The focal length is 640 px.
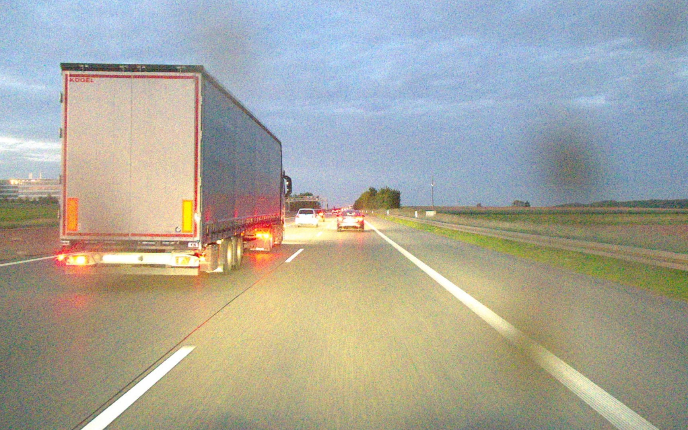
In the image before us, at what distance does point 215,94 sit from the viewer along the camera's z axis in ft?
41.8

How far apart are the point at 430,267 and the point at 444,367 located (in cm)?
1103

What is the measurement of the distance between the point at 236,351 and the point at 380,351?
1551mm

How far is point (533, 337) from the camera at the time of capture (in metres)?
7.69

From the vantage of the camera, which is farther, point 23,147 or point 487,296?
point 487,296

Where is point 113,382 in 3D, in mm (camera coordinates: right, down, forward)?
(-2036, 1410, 5730)

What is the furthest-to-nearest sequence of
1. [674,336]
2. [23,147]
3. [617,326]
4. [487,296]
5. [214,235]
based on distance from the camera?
[214,235] > [487,296] > [23,147] > [617,326] > [674,336]

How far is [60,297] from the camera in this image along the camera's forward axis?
10.9 metres

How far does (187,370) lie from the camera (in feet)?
20.2

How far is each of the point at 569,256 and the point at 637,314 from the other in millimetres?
9015

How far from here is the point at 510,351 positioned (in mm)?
6980

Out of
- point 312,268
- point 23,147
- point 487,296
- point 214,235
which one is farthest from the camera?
point 312,268

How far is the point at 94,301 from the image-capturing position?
10.5 m

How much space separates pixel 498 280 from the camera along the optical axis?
1418 cm

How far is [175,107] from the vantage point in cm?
1249

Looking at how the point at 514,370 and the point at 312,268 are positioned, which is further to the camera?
the point at 312,268

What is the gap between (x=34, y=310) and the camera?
32.1 feet

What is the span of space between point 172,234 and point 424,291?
4.79m

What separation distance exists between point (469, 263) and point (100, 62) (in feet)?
38.7

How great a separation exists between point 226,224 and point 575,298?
7300 mm

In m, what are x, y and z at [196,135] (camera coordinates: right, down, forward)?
(-2.49, -1.27, 10.87)

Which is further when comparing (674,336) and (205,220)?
(205,220)

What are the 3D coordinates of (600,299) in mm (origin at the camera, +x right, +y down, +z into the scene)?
(4498, 1415, 11173)
